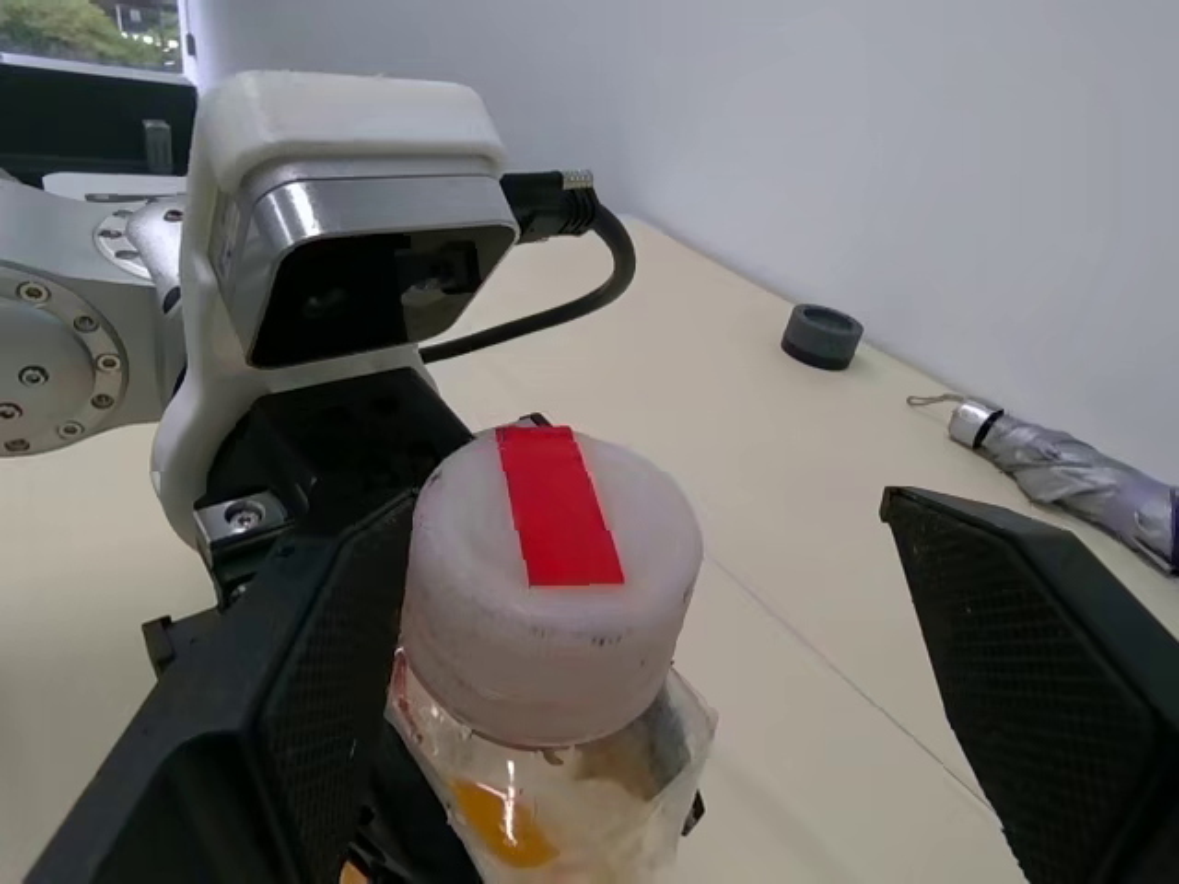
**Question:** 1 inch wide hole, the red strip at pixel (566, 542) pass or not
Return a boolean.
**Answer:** True

